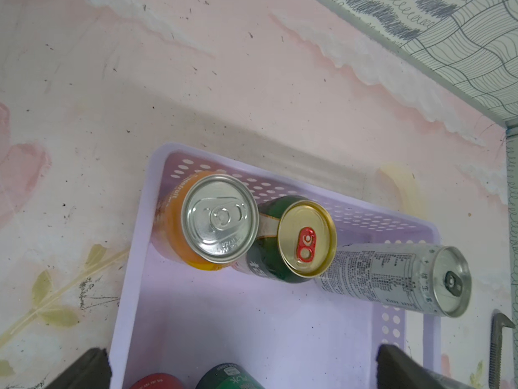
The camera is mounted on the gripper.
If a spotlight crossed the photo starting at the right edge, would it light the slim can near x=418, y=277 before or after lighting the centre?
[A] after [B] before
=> B
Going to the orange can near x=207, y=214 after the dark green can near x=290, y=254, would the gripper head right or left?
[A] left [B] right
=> A
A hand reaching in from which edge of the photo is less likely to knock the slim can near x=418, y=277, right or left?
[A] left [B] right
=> A
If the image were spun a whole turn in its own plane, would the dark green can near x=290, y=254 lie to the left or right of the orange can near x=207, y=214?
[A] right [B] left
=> A
